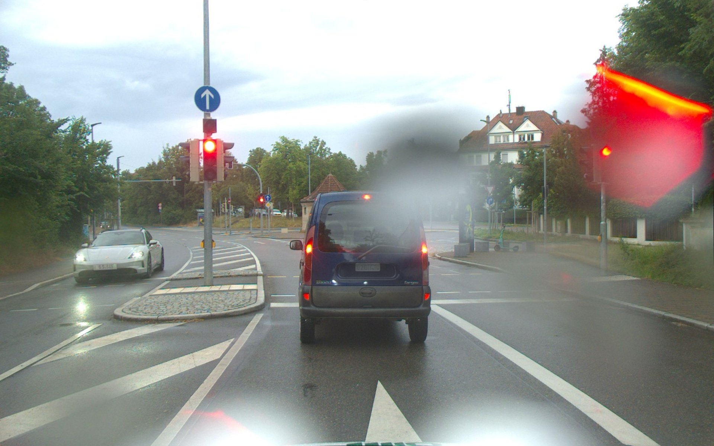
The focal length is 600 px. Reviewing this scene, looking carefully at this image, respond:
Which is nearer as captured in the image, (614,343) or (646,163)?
(614,343)

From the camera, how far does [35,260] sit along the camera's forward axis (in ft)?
77.6

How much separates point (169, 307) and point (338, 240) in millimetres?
4128

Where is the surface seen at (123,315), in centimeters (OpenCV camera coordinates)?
(-380, 146, 955)

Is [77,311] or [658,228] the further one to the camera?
[658,228]

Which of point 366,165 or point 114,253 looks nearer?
point 114,253

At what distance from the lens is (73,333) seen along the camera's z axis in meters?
8.64

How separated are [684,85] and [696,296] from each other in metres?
6.63

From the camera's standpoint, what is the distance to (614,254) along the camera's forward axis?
17.7 m

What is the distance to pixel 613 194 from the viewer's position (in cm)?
3873

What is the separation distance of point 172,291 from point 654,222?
105ft

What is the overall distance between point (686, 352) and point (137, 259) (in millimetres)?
13836

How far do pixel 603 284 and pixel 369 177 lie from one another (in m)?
66.8

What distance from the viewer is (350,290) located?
22.9 ft

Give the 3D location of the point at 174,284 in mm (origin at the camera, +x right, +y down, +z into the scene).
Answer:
(-4592, 1499, 14608)

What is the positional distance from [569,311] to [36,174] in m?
20.5

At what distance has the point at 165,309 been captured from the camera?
9.80 m

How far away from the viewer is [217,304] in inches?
399

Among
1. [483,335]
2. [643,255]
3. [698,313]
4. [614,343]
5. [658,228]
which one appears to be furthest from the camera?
[658,228]

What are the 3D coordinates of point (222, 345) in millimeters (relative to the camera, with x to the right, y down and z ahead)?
(-1726, 1485, 7414)

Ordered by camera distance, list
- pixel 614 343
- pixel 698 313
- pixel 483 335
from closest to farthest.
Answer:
pixel 614 343
pixel 483 335
pixel 698 313

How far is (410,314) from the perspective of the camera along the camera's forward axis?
7010mm

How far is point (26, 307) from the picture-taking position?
38.8ft
